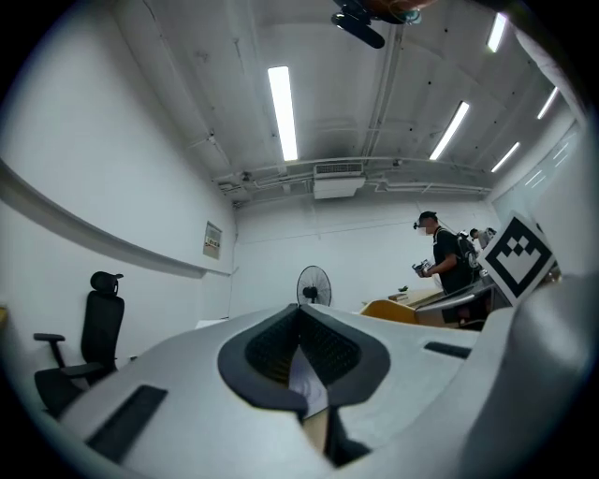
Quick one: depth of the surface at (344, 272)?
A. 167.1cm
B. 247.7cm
B.
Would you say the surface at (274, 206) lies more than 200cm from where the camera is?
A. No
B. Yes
B.
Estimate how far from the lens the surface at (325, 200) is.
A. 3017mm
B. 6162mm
A.
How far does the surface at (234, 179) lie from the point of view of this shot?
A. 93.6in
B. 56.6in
A.
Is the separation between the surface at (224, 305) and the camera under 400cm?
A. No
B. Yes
B.
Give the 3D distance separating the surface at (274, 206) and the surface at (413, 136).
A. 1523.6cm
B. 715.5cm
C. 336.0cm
C.
